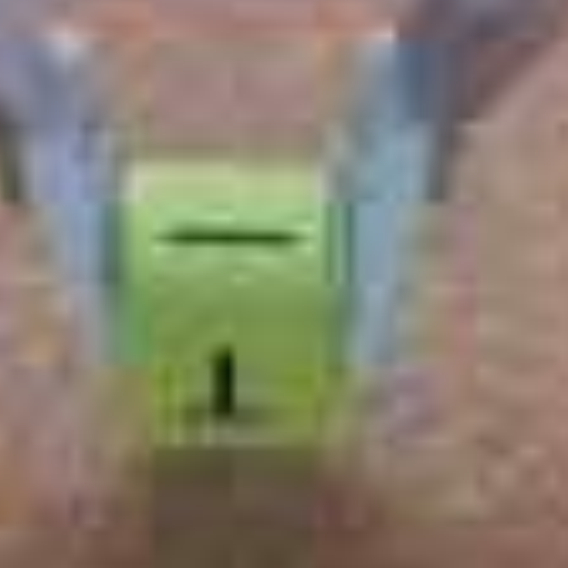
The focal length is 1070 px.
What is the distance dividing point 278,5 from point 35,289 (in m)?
0.121

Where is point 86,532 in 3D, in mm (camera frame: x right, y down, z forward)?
(-39, 49, 207)

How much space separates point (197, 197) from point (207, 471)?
0.065 metres

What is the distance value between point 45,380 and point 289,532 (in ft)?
0.202

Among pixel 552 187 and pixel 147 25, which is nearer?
pixel 552 187

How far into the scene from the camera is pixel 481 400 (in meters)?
0.234

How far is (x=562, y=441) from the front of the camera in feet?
0.752

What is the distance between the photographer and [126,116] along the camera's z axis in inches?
10.95

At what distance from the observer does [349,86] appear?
11.52 inches

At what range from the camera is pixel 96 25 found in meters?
0.299

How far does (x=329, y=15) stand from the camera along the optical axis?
1.018 feet

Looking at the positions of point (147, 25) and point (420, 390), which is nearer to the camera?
point (420, 390)

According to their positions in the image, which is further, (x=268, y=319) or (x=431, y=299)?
(x=431, y=299)

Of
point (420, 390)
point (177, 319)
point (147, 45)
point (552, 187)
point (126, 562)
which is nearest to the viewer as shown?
point (177, 319)

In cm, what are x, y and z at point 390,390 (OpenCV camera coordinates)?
(2.3, 2.3, 23.3)

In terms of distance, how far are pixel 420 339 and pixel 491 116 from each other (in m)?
0.078

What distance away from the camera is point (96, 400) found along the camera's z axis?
22.5 centimetres

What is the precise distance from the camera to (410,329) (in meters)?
0.244

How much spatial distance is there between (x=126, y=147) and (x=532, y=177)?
104mm

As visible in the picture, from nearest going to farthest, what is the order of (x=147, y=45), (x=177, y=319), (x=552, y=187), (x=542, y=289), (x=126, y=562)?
(x=177, y=319) < (x=126, y=562) < (x=542, y=289) < (x=552, y=187) < (x=147, y=45)

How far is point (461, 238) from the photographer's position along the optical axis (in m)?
0.262

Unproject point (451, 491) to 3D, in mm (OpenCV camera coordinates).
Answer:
(34, 43, 220)

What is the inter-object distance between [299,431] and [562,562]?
59 mm
